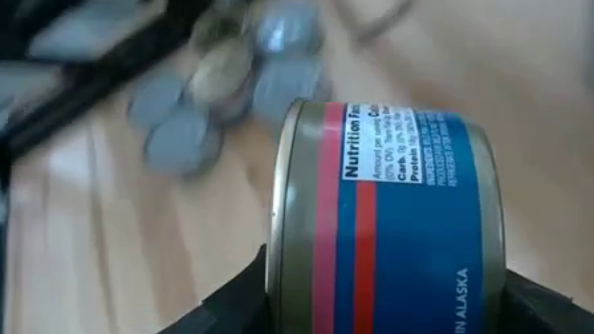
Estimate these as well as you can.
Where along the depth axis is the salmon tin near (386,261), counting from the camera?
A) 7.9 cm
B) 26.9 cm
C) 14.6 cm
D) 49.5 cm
A
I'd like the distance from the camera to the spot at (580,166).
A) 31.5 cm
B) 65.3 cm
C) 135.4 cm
A
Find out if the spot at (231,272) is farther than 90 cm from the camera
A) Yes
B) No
B
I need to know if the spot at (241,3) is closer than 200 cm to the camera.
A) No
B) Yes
B
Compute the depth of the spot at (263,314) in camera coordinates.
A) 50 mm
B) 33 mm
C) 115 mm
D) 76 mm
D
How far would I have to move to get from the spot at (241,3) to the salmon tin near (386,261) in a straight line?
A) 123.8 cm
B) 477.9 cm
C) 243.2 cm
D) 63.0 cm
D
